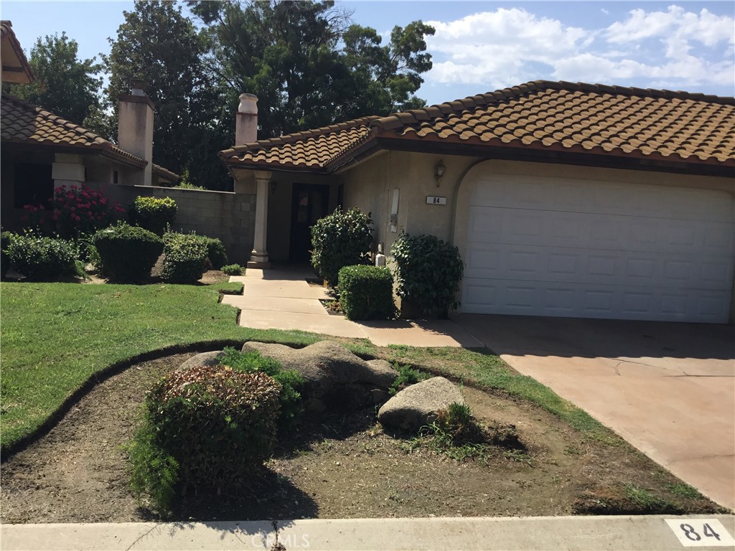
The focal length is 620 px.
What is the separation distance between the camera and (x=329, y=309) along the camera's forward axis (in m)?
10.6

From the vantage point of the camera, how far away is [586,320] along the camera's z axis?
10.7 metres

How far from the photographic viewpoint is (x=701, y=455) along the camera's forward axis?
512cm

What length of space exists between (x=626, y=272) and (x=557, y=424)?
613 cm

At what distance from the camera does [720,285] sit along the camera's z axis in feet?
36.7

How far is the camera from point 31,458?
439cm

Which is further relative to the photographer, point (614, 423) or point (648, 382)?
point (648, 382)

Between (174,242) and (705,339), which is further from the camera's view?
(174,242)

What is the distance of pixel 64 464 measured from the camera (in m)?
4.39

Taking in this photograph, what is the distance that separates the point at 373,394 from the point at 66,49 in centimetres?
4780

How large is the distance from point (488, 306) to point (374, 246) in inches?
121

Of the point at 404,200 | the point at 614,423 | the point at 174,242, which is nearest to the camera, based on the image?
the point at 614,423

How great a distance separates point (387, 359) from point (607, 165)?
5299mm

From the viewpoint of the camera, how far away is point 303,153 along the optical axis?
1658cm

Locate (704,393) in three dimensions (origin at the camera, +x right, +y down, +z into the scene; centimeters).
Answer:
(373, 131, 686)

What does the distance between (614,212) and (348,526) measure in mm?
8639

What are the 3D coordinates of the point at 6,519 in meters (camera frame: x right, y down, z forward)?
(-2.13, 1.44, 3.67)

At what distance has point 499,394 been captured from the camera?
6.35 metres

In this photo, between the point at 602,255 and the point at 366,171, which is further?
the point at 366,171

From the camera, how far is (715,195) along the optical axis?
10945mm

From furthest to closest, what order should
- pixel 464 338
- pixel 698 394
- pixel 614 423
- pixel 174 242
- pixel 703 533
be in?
pixel 174 242 → pixel 464 338 → pixel 698 394 → pixel 614 423 → pixel 703 533

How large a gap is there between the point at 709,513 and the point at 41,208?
14717 mm

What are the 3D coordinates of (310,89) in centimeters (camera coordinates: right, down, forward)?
(-302, -985, 3281)
